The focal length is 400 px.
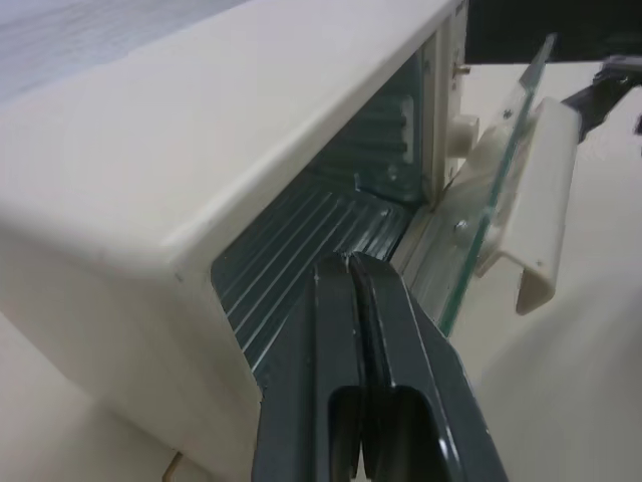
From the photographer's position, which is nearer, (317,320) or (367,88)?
(317,320)

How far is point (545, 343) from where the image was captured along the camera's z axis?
0.261 m

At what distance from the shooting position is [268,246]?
0.339 m

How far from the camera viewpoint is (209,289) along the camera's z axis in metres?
0.097

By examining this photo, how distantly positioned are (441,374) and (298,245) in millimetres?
281

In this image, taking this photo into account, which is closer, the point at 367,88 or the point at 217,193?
the point at 217,193

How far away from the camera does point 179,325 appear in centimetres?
9.7

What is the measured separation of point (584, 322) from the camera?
0.879 feet

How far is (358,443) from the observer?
0.204ft

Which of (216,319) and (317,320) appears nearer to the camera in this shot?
(317,320)

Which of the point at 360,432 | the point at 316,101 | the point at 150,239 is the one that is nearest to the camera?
the point at 360,432

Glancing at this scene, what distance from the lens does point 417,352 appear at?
6.2 centimetres

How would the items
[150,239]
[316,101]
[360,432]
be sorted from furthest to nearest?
[316,101] → [150,239] → [360,432]

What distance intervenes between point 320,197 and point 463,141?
0.455ft

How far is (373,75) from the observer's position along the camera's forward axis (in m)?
0.163

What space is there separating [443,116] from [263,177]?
0.755ft

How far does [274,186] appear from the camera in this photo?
0.114 metres

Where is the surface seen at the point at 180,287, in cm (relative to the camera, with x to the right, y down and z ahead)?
(-3.2, 1.0, 8.9)

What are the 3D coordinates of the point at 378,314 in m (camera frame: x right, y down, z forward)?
(0.010, 0.012, 0.067)

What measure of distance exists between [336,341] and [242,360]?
0.195ft

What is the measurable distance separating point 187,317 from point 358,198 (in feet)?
0.971

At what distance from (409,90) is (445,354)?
0.270 metres

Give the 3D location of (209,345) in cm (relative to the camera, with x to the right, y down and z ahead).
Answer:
(-3.0, 2.7, 10.4)
